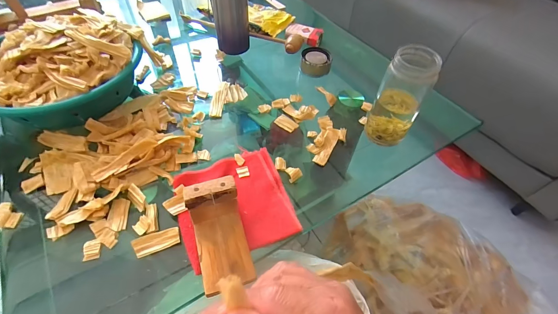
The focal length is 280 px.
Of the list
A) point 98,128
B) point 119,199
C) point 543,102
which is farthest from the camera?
point 543,102

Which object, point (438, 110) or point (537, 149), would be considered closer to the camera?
point (438, 110)

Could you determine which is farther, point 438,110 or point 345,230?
point 345,230

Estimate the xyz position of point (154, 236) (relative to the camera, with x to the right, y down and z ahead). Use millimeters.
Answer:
(-163, 104, 362)

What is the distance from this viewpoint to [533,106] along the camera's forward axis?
27.88 inches

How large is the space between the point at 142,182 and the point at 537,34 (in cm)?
107.7

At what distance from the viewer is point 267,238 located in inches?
14.46

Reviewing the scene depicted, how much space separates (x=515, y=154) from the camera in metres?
0.78

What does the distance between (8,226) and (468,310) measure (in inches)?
32.72

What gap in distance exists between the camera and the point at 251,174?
42.2 cm

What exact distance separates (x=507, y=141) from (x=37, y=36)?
1.11 meters

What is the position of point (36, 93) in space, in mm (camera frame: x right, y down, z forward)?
(-359, -94, 408)

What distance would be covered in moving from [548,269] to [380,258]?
617 mm

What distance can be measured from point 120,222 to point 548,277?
3.943ft

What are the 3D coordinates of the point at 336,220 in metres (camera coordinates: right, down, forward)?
(0.175, 0.193, 0.840)

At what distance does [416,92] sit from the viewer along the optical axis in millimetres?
415

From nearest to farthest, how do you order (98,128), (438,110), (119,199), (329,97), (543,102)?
(119,199) → (98,128) → (329,97) → (438,110) → (543,102)

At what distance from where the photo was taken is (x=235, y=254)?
33.6 centimetres

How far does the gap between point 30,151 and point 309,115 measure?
47.9 centimetres

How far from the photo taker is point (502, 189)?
0.87 m

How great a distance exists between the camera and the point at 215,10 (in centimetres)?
57.1

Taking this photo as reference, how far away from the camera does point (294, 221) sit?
1.232ft
